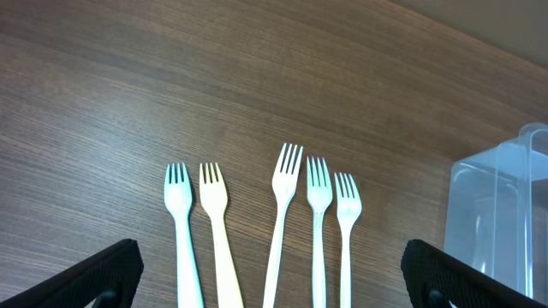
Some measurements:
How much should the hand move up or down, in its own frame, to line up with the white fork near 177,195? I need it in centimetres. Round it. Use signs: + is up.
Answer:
-8
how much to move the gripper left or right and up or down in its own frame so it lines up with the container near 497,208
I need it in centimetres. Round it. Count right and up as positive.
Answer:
+22, -9
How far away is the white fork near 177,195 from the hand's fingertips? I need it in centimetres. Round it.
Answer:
20
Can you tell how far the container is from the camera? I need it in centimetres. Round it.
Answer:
27
